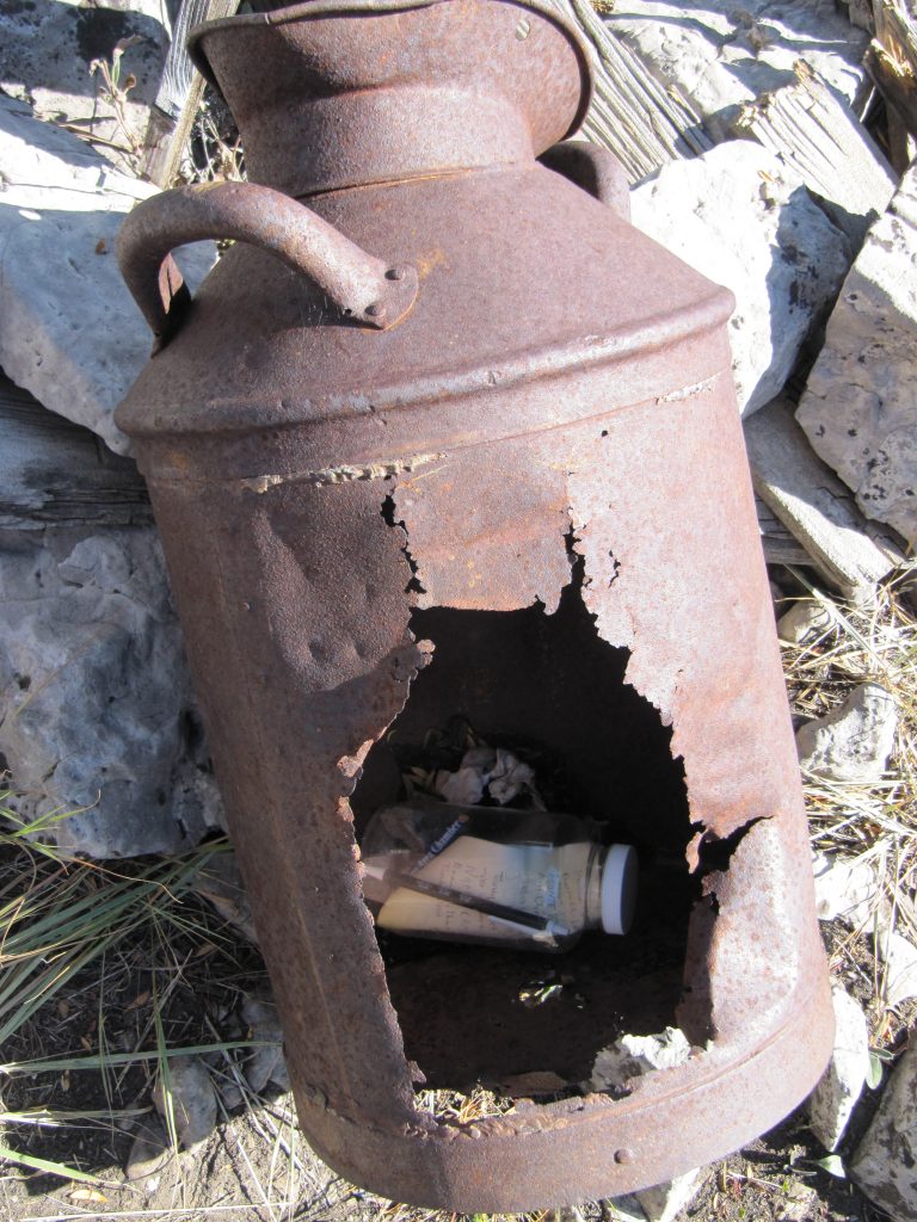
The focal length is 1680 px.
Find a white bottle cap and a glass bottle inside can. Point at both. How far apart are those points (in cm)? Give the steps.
White bottle cap: at (619, 888), depth ≈ 95.0 cm
Glass bottle inside can: at (494, 875), depth ≈ 98.5 cm
Gap across the image ≈ 7.0 cm
Depth gap = 98.5 - 95.0 = 3.5 cm
Total distance = √(gap across the image² + depth gap²) = √(7.0² + 3.5²) = 7.8 cm
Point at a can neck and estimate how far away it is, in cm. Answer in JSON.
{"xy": [383, 139], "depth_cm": 82.8}
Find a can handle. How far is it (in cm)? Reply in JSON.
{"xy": [266, 232], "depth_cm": 76.5}
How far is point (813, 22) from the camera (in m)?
1.183
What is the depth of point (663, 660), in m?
0.808
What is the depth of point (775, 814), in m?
0.851
